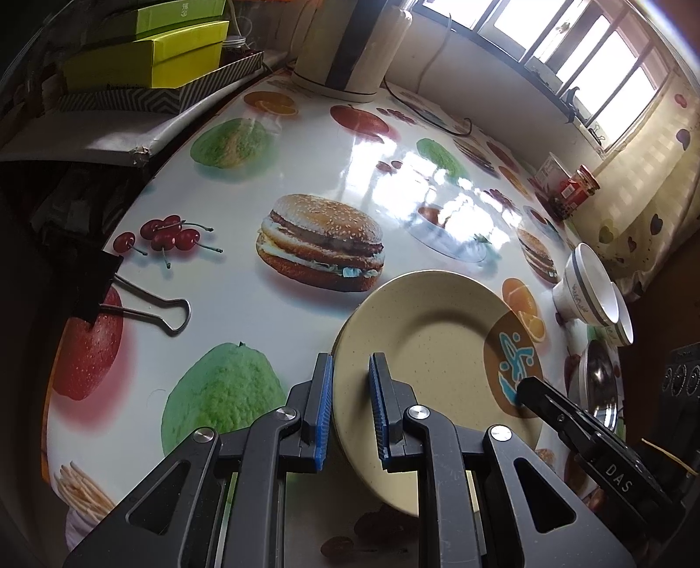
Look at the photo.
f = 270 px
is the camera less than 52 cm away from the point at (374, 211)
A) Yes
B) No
A
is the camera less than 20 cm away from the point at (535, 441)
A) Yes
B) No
A
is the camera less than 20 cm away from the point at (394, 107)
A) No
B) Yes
A
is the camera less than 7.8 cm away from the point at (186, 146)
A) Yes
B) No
B
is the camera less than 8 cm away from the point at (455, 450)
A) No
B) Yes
B
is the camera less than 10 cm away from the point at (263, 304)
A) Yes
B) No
B
